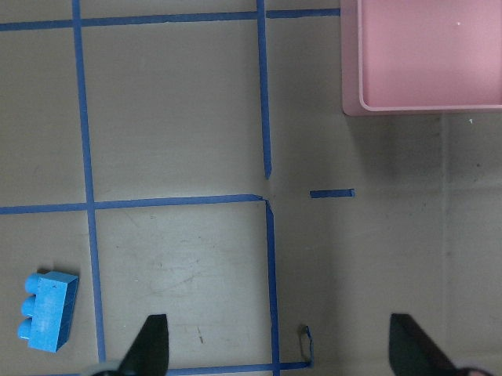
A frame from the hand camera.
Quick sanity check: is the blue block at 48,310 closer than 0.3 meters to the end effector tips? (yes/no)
No.
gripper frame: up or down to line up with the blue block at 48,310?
Down.
